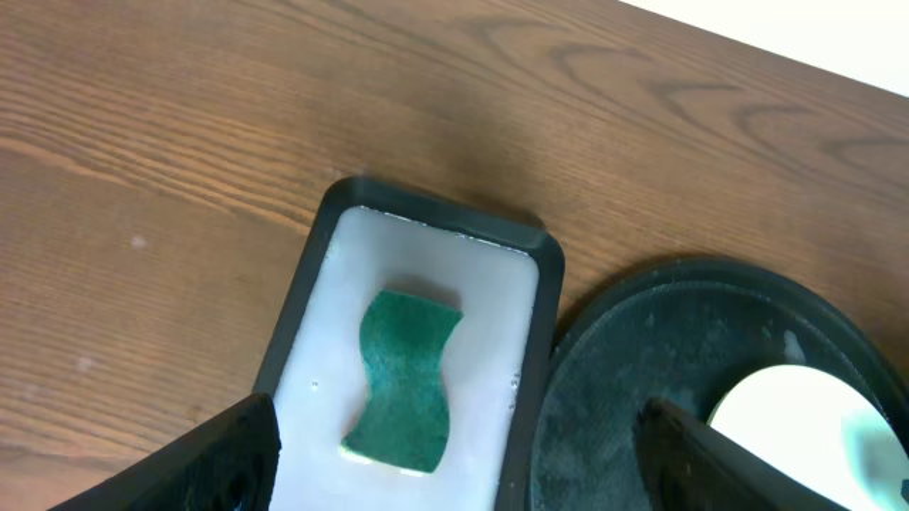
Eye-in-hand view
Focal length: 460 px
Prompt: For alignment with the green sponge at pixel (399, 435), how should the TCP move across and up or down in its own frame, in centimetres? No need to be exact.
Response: left 4, down 17

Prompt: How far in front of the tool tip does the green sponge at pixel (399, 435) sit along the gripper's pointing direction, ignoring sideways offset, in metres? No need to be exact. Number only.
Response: 0.15

